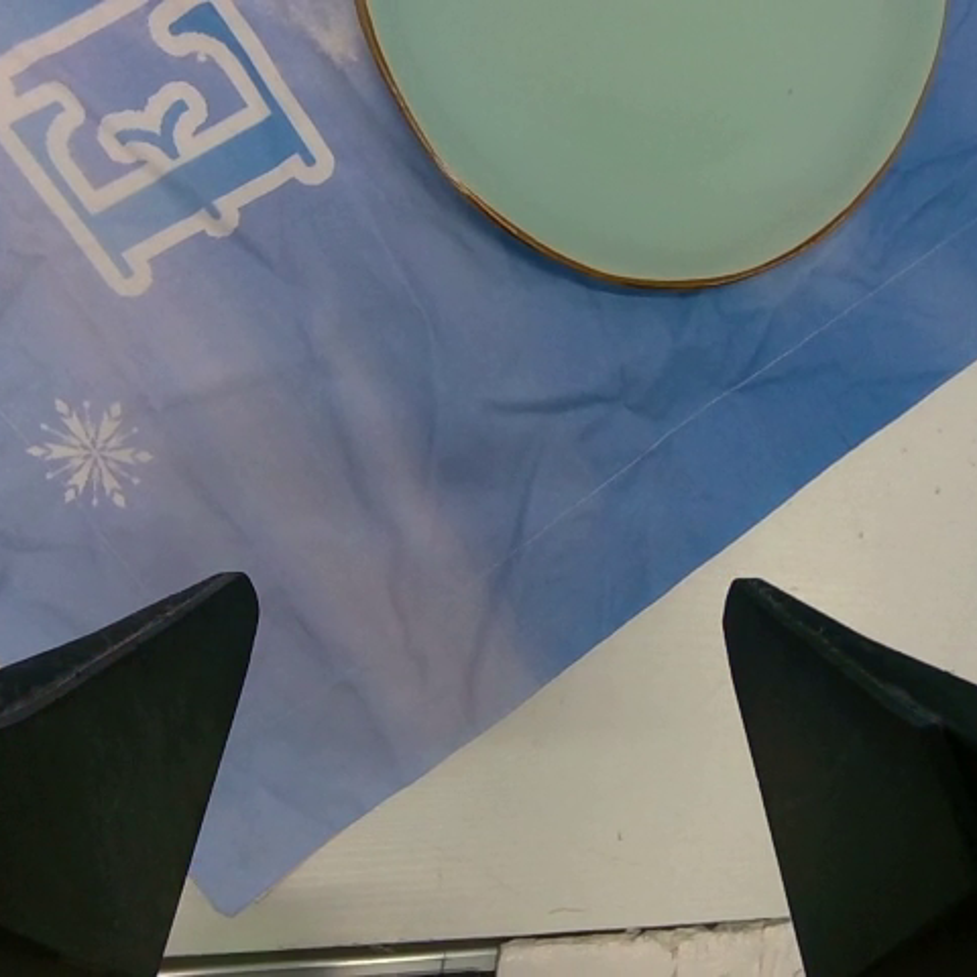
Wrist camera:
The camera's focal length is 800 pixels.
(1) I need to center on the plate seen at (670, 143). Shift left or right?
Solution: right
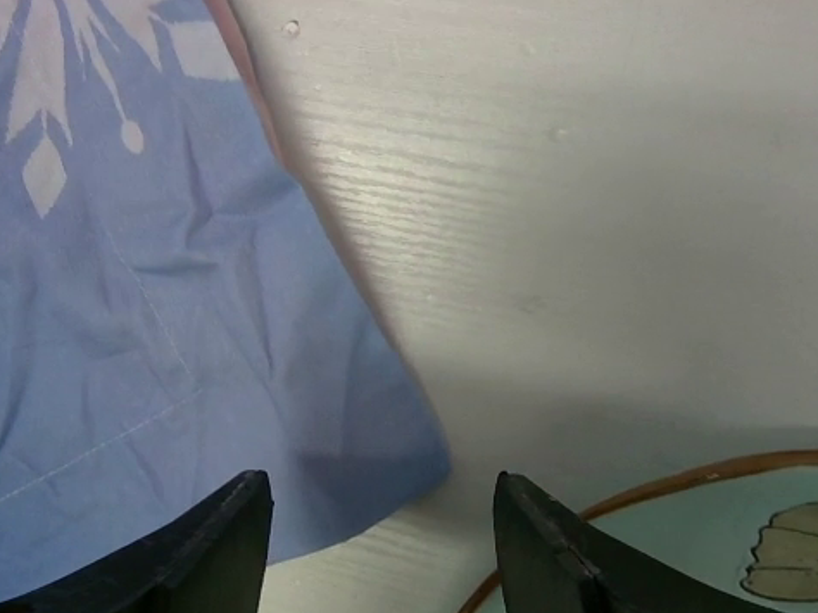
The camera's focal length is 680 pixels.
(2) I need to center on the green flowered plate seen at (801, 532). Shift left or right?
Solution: right
